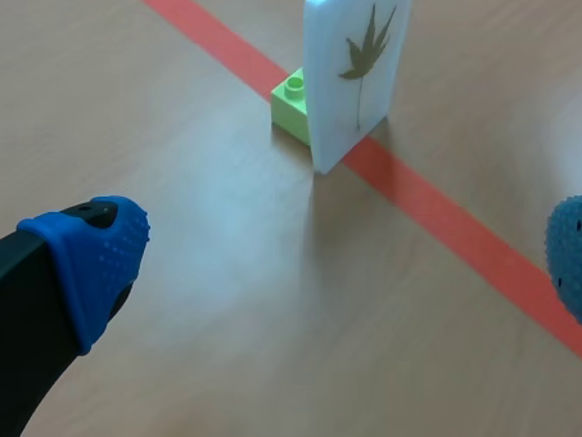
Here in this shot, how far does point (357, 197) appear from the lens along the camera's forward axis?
0.679ft

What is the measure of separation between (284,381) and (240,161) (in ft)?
0.29

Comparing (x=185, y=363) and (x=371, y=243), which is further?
(x=371, y=243)

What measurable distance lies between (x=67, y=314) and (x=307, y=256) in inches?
4.46

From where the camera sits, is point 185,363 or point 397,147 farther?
point 397,147

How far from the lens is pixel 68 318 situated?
91 mm

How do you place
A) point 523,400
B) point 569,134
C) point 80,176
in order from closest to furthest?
point 523,400, point 80,176, point 569,134

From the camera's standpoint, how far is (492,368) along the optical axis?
0.18 meters

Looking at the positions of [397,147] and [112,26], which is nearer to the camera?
[397,147]

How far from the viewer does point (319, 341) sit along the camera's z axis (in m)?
0.18

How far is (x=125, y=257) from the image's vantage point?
10.3 cm

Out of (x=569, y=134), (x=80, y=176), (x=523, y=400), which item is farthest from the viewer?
(x=569, y=134)

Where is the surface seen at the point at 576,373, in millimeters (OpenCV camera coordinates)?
(102, 55, 179)

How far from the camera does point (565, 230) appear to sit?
9.9cm

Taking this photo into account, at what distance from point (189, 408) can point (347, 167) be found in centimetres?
11.0

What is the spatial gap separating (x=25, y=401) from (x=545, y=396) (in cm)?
16.4

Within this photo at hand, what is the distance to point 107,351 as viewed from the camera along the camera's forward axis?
0.578 ft

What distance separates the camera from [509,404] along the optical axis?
17.4cm

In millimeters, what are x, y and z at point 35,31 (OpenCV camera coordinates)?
(-122, -89, 239)

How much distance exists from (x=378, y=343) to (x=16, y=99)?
184 mm

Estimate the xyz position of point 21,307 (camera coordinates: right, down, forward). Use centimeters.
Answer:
(-4.2, 1.4, 8.0)

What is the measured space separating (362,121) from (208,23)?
9.7 cm

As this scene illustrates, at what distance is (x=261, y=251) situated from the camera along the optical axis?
0.20 metres
